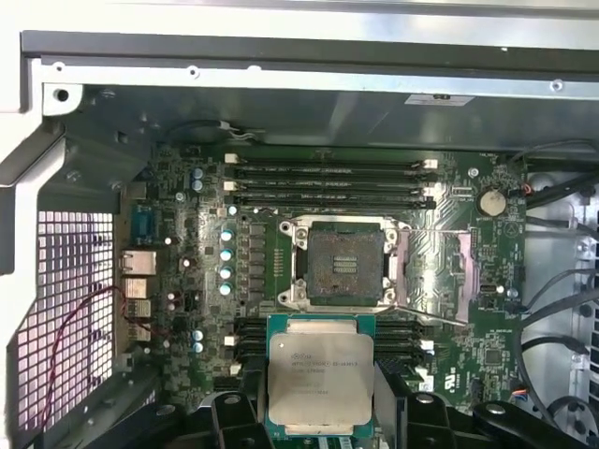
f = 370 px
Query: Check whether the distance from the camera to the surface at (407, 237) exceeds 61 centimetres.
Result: nope
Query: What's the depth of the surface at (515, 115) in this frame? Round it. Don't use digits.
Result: twenty centimetres
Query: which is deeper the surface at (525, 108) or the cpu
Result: the surface at (525, 108)
